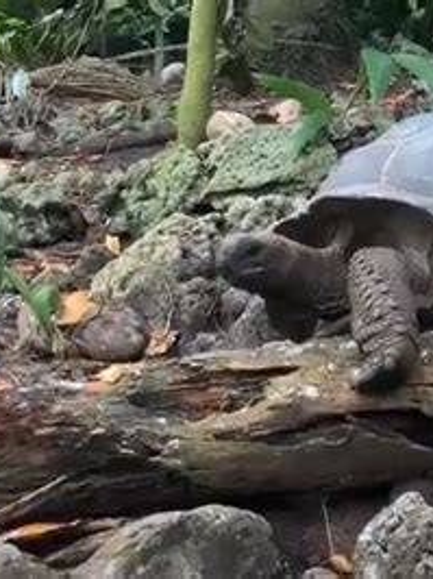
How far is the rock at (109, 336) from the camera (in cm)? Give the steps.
Edges: (72, 337), (147, 337)
Actual size ≈ 17.5 cm
Apparent size = 147 - 72 = 75 px
Focal length ≈ 1660 px
Distance = focal length * actual size / apparent size = 1660 * 17.5 / 75 = 387.3 cm
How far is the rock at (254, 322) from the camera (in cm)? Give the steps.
Edges: (226, 337), (268, 316)
Actual size ≈ 9.8 cm
Apparent size = sqrt((268 - 226)^2 + (337 - 316)^2) = 47 px
Distance = focal length * actual size / apparent size = 1660 * 9.8 / 47 = 346.1 cm
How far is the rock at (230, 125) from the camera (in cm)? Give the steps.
Edges: (206, 135), (252, 119)
Actual size ≈ 16.2 cm
Apparent size = sqrt((252 - 206)^2 + (135 - 119)^2) = 49 px
Distance = focal length * actual size / apparent size = 1660 * 16.2 / 49 = 548.8 cm
